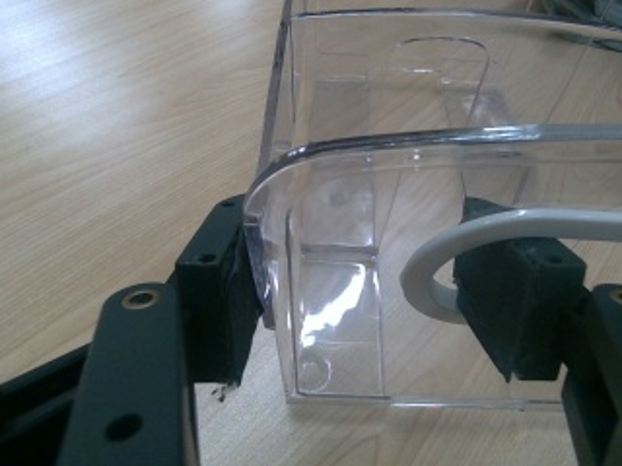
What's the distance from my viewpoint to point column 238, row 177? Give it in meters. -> Approx. 0.255 meters
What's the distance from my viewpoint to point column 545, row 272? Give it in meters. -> Approx. 0.074 meters
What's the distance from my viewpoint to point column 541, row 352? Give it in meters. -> Approx. 0.079 meters
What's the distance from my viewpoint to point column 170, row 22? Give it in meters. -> Approx. 0.360 meters
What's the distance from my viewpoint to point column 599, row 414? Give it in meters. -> Approx. 0.066 meters
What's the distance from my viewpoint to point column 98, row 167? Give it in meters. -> Approx. 0.258 meters
